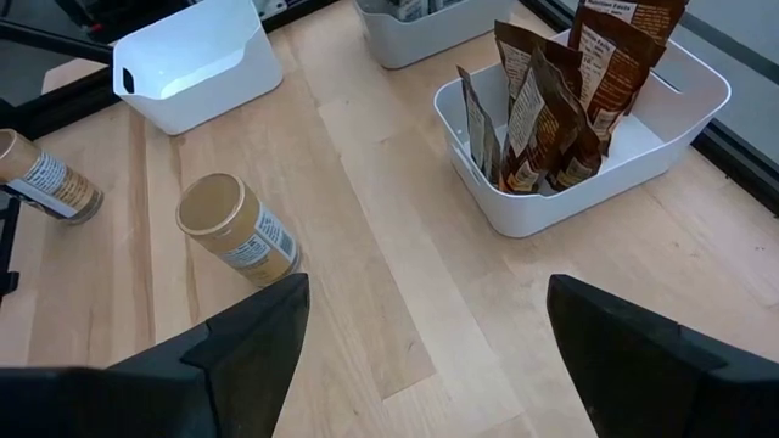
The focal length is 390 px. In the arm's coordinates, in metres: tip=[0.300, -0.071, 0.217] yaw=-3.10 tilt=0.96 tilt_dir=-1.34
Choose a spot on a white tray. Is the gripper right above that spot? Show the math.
White tray: pixel (670, 117)
Spot straight below the gripper: (482, 404)
Gap right in the image ~ 0.191 m
Gap up in the image ~ 0.219 m
Image right, in the arm's axes = (cos(yaw), sin(yaw)) = (cos(-3.10), sin(-3.10)) = (-0.999, -0.042)
Image up, in the arm's axes = (-sin(yaw), cos(yaw)) = (0.042, -0.999)
Move = gap right * image right + gap up * image up = 0.191 * (-0.999, -0.042) + 0.219 * (0.042, -0.999) = (-0.182, -0.227) m
Target = tip + move = (0.300, -0.071) + (-0.182, -0.227) = (0.118, -0.298) m
Distance to move = sqrt((-0.182)**2 + (-0.227)**2) = 0.291 m
Lined up (within 0.02 m)? 0.291 >= 0.02, so no
